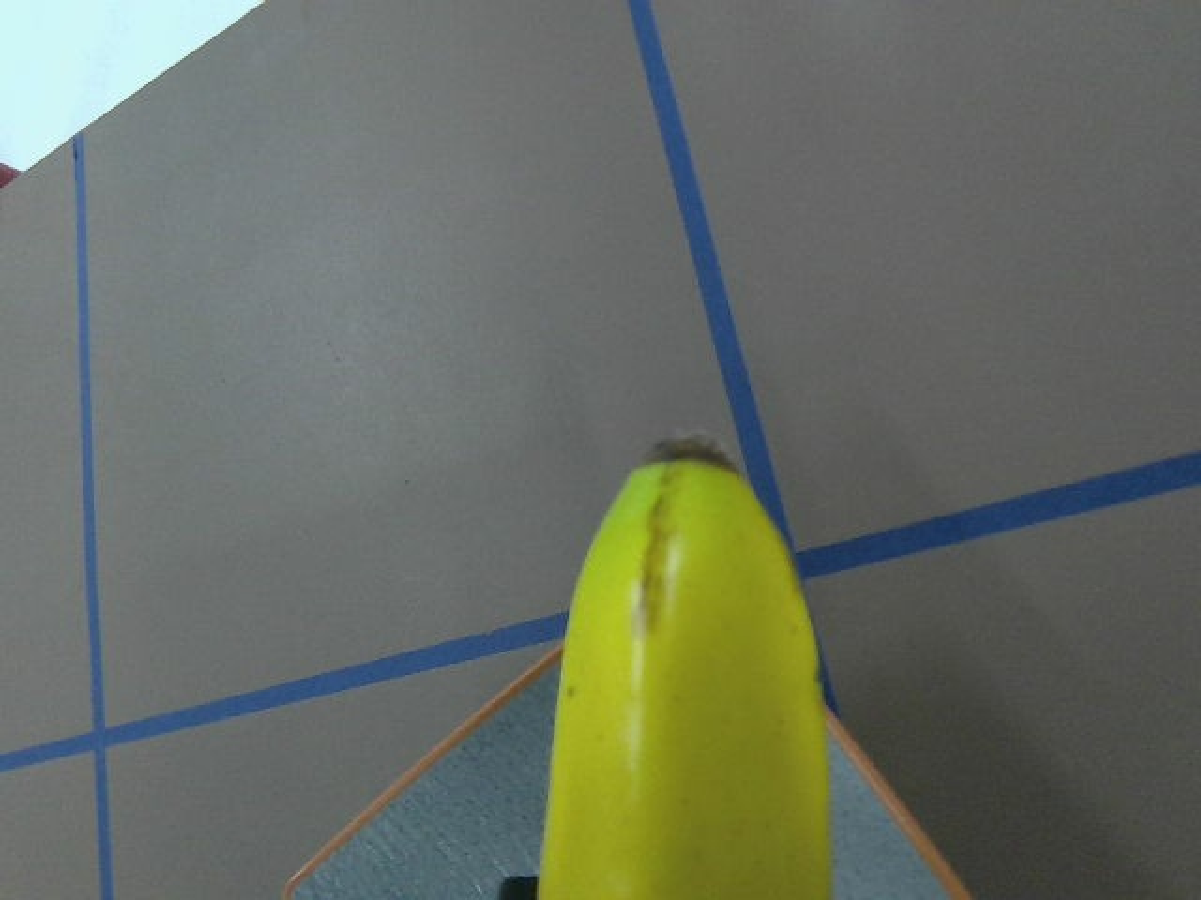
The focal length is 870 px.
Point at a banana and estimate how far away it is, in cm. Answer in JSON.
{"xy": [689, 769], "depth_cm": 11.3}
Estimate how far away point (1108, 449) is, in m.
0.282
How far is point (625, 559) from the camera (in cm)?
12.9
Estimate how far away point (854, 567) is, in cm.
31.2
